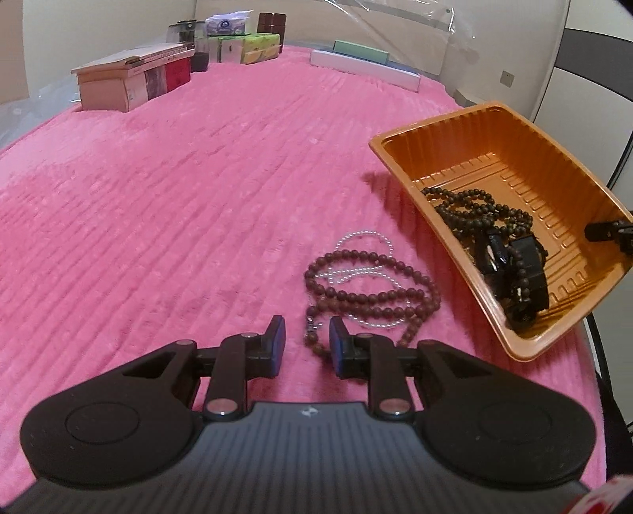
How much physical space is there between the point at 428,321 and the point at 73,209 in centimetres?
33.0

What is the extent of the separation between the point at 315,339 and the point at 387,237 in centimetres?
11.9

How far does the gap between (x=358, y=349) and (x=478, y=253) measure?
18.7 cm

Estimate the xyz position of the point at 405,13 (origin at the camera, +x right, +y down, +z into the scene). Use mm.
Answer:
(513, -1280, 1139)

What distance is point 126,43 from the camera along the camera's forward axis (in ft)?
3.151

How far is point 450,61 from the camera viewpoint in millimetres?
1274

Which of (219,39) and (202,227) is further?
(219,39)

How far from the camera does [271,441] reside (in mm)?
50

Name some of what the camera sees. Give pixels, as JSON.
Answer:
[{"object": "white pearl strand", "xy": [363, 232]}, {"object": "brown bead necklace", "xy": [371, 285]}, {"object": "orange plastic tray", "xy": [399, 152]}]

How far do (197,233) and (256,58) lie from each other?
0.764 meters

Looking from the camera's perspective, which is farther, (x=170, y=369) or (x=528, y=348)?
(x=528, y=348)

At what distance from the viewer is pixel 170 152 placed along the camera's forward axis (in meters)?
0.308

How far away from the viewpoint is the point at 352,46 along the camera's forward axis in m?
0.812

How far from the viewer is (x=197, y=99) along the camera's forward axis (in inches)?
17.77

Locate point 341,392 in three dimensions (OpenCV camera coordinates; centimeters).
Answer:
(1.8, 7.8, 15.0)

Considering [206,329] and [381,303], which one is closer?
[206,329]

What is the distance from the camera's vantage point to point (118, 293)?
0.170 m

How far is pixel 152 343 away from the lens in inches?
5.97
